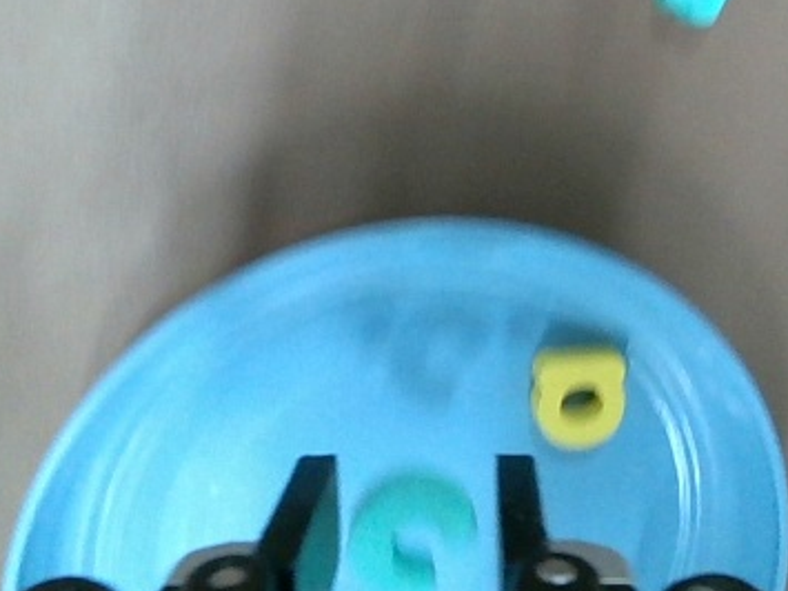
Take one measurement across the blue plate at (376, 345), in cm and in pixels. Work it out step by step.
True size ≈ 18.1 cm
Edge pixels: (47, 459), (780, 459)
Size in pixels = 780 - 47 = 733 px
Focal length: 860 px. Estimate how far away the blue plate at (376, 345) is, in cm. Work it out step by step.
Depth = focal length * true size / size in pixels = 860 * 18.1 / 733 = 21.2 cm
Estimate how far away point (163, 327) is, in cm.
19.3
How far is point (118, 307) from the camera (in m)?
0.210
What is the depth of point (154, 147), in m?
0.205
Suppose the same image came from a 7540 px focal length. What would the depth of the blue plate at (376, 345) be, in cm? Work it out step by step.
Depth = focal length * true size / size in pixels = 7540 * 18.1 / 733 = 186.2 cm
